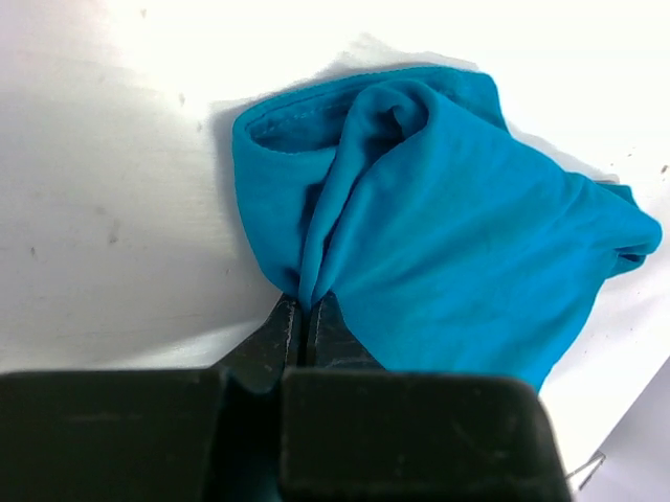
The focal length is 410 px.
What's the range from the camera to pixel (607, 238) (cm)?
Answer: The distance from the camera to pixel (607, 238) is 21.9 cm.
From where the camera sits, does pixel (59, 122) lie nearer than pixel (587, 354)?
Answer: Yes
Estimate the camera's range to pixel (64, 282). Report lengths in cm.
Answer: Seen from the camera, pixel (64, 282) lies at a depth of 10.8 cm.
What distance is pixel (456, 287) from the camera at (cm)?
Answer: Pixel (456, 287) lies at roughly 17.8 cm from the camera.
